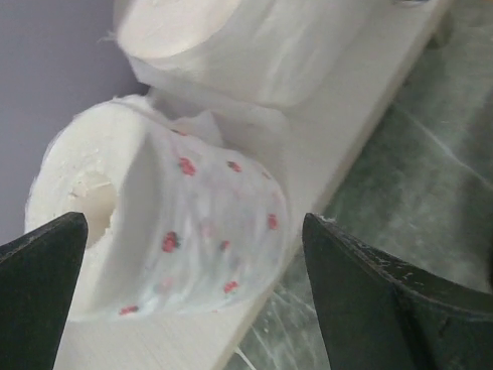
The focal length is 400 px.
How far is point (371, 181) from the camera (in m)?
0.29
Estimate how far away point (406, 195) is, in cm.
27.1
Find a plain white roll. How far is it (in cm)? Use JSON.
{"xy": [245, 15], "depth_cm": 19.2}
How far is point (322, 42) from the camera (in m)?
0.23
